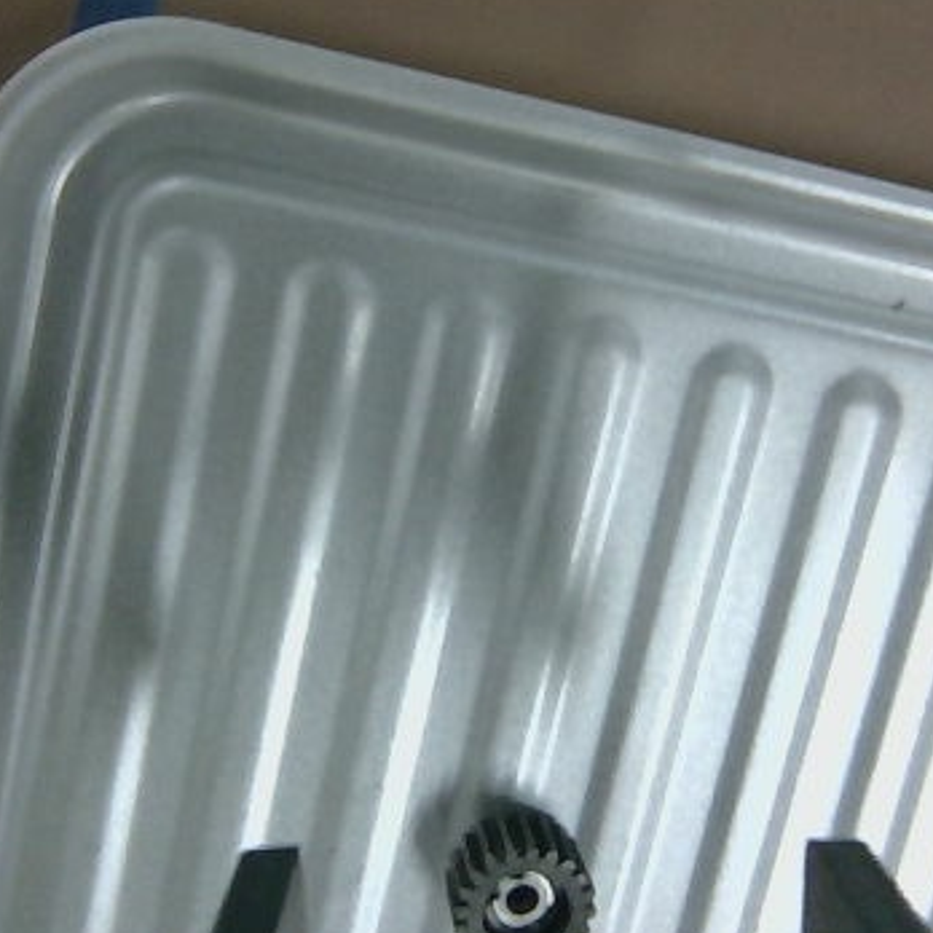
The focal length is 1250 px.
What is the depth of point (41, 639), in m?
0.180
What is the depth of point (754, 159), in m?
0.170
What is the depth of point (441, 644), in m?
0.185
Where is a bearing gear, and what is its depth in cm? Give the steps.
Location: (521, 896)
Edges: (453, 915), (583, 865)
Apparent size = √((583 − 453)² + (915 − 865)²) = 139 px
Real size ≈ 2.0 cm
Distance from the camera = focal length × real size / apparent size = 1250 × 2.0 / 139 = 18.0 cm
